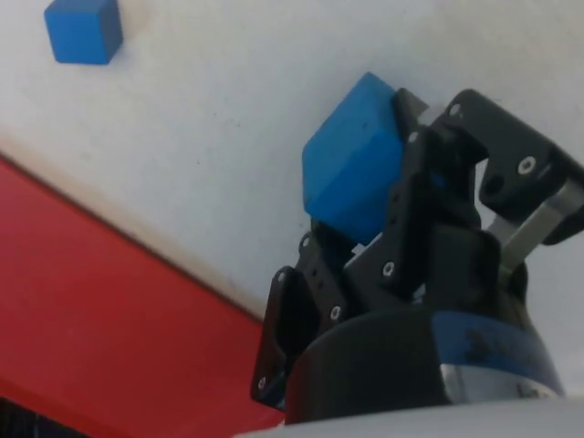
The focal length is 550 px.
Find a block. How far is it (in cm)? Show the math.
Location: (84, 27)
Edges: (48, 32), (121, 32)
Size in pixels = 121 - 48 = 73 px
Actual size ≈ 3.8 cm
Distance from the camera = focal length × actual size / size in pixels = 550 × 3.8 / 73 = 28.6 cm
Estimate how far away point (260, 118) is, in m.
0.338
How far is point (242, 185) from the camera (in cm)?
37.3
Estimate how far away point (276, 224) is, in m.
0.394
